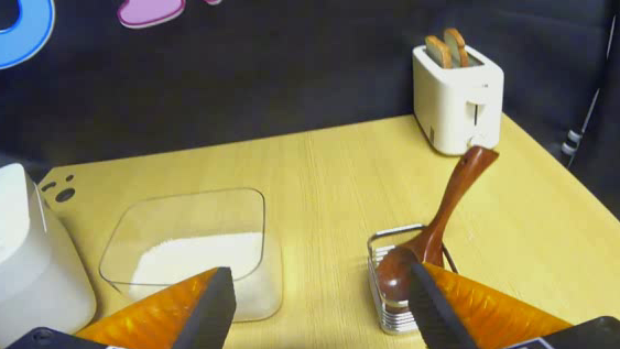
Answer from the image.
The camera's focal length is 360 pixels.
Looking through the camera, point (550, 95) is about 675 mm away.
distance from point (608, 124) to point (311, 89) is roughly 699 mm
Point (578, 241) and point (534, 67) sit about 470 mm from each other.
